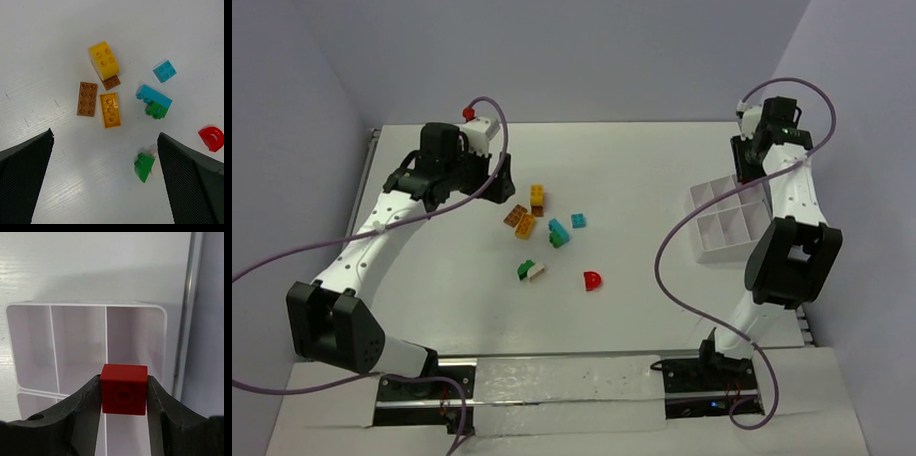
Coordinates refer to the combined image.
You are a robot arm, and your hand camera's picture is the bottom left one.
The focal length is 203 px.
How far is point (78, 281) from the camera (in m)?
0.269
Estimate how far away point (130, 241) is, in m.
0.266
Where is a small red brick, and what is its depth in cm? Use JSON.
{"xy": [123, 389], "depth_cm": 13.5}
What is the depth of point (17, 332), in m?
0.224
